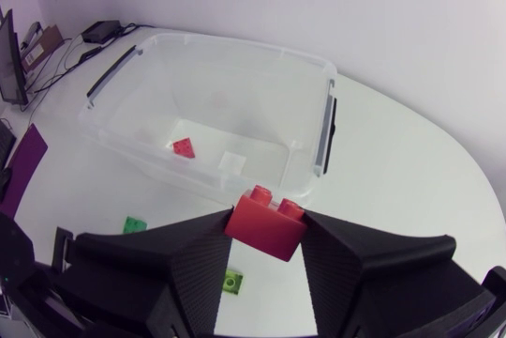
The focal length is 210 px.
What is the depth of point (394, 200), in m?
0.34
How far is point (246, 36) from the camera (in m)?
0.54
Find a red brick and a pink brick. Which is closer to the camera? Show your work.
Red brick: pixel (261, 219), depth: about 9.1 cm
Pink brick: pixel (184, 147), depth: about 34.9 cm
Depths: 9.1 < 34.9
Answer: red brick
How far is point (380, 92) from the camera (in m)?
0.50
